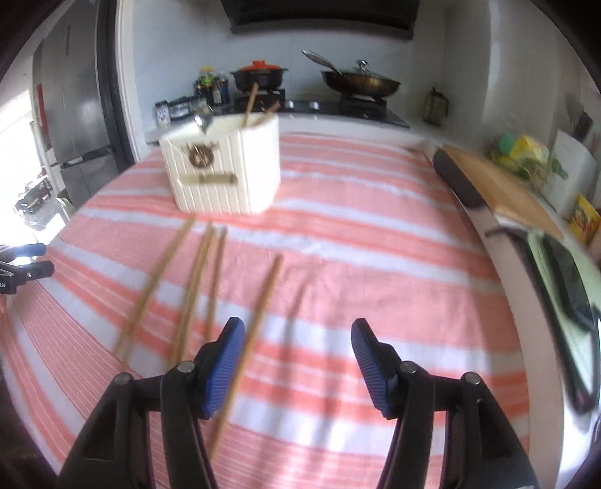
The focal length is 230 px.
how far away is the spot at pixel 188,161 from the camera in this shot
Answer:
About 27.1 cm
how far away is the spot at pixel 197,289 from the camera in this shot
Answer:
About 22.8 cm
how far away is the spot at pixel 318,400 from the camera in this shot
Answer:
About 15.6 cm
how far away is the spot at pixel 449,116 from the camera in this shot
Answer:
About 71.9 cm
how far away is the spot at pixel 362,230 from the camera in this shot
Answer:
About 29.9 cm
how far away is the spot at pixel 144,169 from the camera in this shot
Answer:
About 49.7 cm
